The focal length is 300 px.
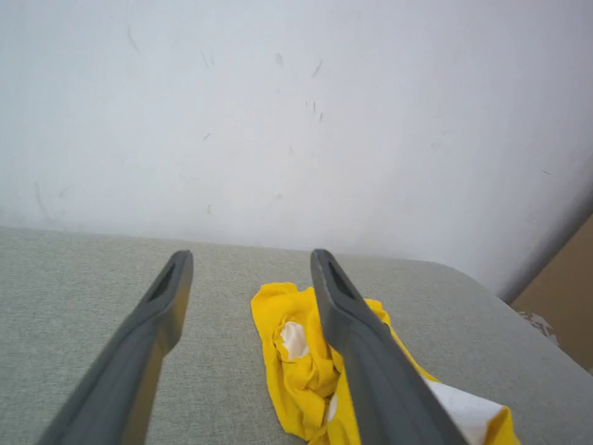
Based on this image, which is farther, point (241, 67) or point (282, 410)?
point (241, 67)

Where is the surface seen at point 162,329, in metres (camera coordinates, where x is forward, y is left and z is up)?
(0.072, 0.033, -0.026)

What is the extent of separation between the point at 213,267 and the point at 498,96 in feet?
1.991

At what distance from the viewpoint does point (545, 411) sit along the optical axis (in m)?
0.364

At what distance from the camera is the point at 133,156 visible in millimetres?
445

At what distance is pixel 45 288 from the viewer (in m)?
0.256

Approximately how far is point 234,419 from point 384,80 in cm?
50.9

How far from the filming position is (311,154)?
541 mm

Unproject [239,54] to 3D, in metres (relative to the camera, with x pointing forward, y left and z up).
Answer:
(0.417, 0.080, 0.237)

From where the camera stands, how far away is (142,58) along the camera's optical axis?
0.380 metres

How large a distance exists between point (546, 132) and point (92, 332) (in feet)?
2.888

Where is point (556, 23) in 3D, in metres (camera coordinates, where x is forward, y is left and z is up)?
(0.544, -0.456, 0.350)

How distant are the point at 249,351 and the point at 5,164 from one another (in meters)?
0.446

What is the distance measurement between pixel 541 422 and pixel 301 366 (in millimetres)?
299

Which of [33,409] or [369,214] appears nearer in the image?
[33,409]

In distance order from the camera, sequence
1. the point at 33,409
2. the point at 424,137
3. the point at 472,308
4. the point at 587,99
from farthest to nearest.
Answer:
the point at 587,99, the point at 424,137, the point at 472,308, the point at 33,409

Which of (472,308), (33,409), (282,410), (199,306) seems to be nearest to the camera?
(33,409)

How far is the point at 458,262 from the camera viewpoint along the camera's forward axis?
0.845m

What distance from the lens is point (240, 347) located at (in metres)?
0.277

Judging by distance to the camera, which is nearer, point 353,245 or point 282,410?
point 282,410

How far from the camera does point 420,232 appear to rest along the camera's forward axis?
737mm

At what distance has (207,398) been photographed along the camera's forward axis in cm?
22.6

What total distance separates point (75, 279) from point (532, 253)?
3.639 ft
